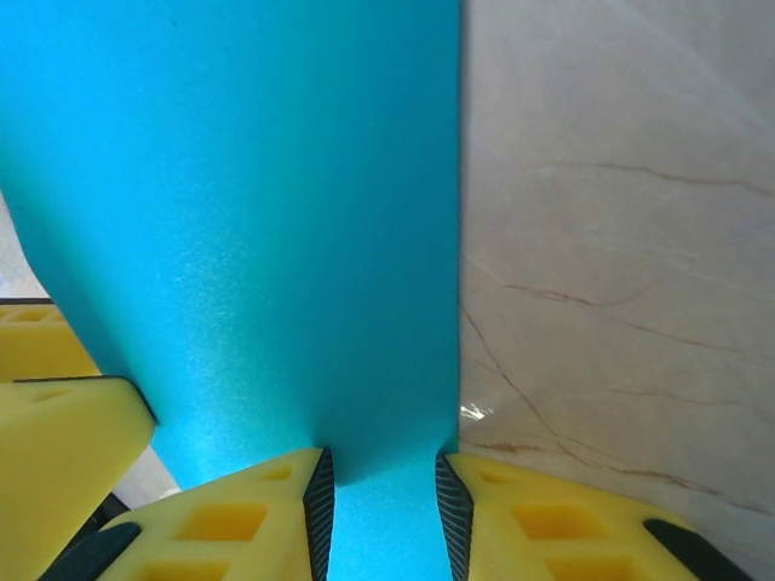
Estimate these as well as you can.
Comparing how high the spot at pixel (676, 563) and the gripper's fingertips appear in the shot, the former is lower.
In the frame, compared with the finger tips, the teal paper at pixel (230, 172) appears higher.
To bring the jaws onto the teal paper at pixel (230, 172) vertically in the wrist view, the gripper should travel 5.6 centimetres up.
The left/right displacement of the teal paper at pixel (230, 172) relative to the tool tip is 2.6 centimetres to the left.
